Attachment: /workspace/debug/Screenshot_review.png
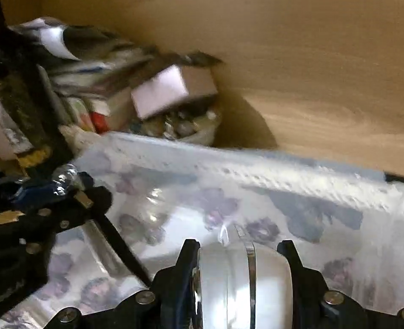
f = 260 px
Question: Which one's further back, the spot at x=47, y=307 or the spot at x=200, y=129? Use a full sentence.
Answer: Out of the spot at x=47, y=307 and the spot at x=200, y=129, the one further from the camera is the spot at x=200, y=129.

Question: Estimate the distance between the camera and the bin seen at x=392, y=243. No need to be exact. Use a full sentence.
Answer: The camera is separated from the bin seen at x=392, y=243 by 17 centimeters.

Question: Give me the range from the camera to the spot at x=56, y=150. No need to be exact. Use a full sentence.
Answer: The image puts the spot at x=56, y=150 at a depth of 30 centimeters.

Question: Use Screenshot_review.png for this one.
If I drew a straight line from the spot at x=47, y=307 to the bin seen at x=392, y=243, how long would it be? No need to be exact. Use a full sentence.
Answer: The Euclidean distance from the spot at x=47, y=307 to the bin seen at x=392, y=243 measures 31 centimeters.

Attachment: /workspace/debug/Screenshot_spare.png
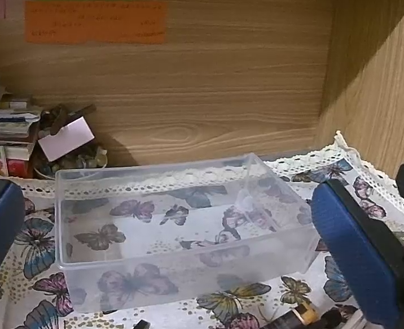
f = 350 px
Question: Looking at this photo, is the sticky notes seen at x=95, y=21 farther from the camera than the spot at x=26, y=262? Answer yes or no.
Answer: yes

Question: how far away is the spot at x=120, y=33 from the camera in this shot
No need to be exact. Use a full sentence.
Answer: The depth of the spot at x=120, y=33 is 46 centimeters.

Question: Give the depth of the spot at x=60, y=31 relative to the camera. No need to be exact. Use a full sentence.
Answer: The spot at x=60, y=31 lies at roughly 43 centimeters from the camera.

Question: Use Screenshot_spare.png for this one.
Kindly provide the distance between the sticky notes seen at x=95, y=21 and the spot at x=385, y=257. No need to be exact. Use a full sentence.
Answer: The straight-line distance between the sticky notes seen at x=95, y=21 and the spot at x=385, y=257 is 47 centimeters.

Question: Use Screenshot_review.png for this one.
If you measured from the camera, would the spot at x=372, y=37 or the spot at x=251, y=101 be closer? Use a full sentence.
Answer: In the comparison between the spot at x=372, y=37 and the spot at x=251, y=101, the closer to the camera is the spot at x=372, y=37.

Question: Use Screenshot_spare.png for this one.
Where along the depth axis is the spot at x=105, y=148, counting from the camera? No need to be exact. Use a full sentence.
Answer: Looking through the camera, the spot at x=105, y=148 is about 54 centimeters away.

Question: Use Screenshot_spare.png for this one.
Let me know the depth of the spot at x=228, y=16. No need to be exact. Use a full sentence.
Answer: The spot at x=228, y=16 has a depth from the camera of 50 centimeters.

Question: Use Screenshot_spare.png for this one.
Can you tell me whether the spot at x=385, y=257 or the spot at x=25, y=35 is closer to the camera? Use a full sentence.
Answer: Between the spot at x=385, y=257 and the spot at x=25, y=35, the one more in the foreground is the spot at x=385, y=257.

